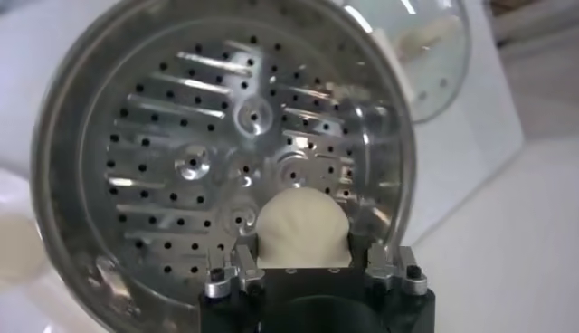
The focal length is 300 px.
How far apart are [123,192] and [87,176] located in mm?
30

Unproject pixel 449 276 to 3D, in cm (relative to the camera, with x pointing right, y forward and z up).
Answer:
(25.6, 48.1, -17.0)

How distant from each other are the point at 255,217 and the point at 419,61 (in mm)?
411

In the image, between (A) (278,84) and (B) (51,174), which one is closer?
(B) (51,174)

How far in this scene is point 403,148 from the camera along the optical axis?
0.284 meters

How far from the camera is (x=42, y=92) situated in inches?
13.78

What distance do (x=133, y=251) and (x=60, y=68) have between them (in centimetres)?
15.9

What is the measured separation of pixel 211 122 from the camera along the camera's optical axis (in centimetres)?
28.2

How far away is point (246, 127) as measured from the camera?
0.964ft

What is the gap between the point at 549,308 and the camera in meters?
0.370

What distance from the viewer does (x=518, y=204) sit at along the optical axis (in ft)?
1.761

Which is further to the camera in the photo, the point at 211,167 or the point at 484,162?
the point at 484,162

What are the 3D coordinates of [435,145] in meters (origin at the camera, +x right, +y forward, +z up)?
(0.261, 0.540, 0.049)

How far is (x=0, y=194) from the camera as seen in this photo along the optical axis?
333 mm

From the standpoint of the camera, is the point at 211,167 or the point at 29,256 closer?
the point at 211,167

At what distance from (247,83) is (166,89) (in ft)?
0.242

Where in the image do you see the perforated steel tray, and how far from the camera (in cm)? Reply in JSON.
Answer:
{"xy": [181, 136], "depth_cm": 27.2}

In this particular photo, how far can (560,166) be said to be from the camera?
1.857ft
